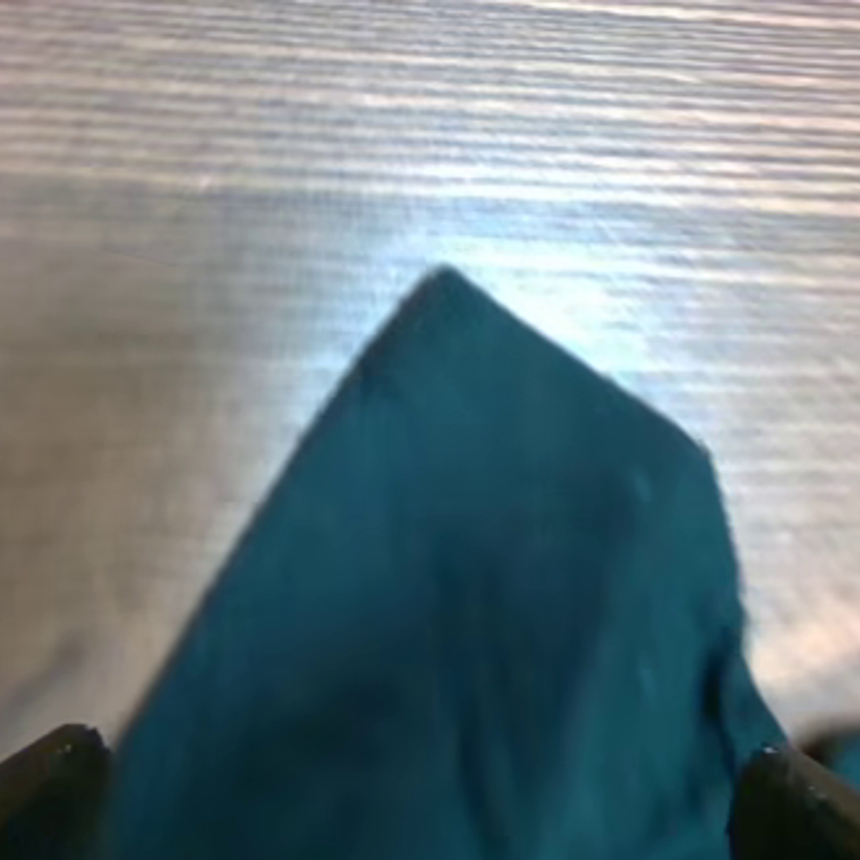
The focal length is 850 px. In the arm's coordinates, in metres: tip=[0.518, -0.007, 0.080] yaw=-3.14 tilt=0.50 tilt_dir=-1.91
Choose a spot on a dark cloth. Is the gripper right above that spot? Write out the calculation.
Dark cloth: at (453, 722)
Going straight down, the gripper lands at: (352, 635)
Error right in the picture ≈ 0.022 m
Error up in the picture ≈ -0.020 m
Picture right, in the arm's axes = (cos(yaw), sin(yaw)) = (cos(-3.14), sin(-3.14)) = (-1.000, -0.002)
Picture up, in the arm's axes = (-sin(yaw), cos(yaw)) = (0.002, -1.000)
Move = error right × picture right + error up × picture up = 0.022 × (-1.000, -0.002) + (-0.020) × (0.002, -1.000) = (-0.022, 0.020) m
New position = tip + move = (0.518, -0.007) + (-0.022, 0.020) = (0.496, 0.013) m
Distance to move = √((-0.022)² + 0.020²) = 0.030 m
Lined up (within 0.02 m)? 0.030 ≥ 0.02, so no
